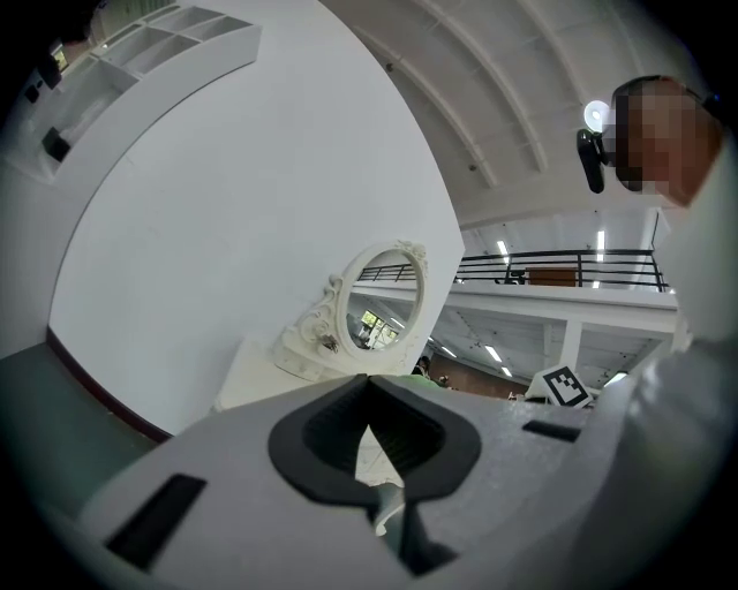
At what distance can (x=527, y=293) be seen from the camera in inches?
93.36

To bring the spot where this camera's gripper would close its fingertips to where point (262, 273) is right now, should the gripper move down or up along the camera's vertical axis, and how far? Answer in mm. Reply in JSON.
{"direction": "up", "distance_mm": 126}

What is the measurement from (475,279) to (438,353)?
4142 mm

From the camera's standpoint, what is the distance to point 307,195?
69.2cm

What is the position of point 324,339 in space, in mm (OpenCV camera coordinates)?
(-187, 201, 704)

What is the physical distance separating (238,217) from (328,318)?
56.4 cm

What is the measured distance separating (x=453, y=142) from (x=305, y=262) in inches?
220.28

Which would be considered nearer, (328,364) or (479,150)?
(328,364)

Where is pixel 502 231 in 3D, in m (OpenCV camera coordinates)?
(4.174, -1.914, 4.491)

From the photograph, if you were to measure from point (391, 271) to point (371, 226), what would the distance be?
0.27m

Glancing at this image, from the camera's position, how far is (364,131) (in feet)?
2.67

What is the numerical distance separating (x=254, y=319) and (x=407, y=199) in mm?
1056

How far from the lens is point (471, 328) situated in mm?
4389

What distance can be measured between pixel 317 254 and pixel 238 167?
1.700 ft

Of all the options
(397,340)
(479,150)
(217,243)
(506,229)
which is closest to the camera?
(217,243)

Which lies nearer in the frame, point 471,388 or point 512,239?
point 512,239

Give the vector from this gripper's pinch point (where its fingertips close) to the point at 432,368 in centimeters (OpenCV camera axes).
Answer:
(277.3, 327.3, 681.9)

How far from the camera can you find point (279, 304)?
670mm

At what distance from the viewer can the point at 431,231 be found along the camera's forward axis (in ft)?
3.71

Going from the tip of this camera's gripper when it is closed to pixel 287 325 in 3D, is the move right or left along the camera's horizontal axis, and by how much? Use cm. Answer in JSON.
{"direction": "left", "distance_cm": 35.3}

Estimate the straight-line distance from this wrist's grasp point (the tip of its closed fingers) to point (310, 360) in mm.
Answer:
560

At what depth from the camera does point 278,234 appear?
2.127 ft

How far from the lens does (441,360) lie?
6949mm

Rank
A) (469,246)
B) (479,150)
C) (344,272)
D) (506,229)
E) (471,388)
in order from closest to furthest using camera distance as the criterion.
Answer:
(344,272) < (479,150) < (506,229) < (469,246) < (471,388)

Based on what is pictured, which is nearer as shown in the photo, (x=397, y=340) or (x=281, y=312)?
(x=281, y=312)

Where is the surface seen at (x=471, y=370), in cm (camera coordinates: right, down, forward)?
(431.6, 333.5, 635.4)

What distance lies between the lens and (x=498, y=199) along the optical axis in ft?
12.84
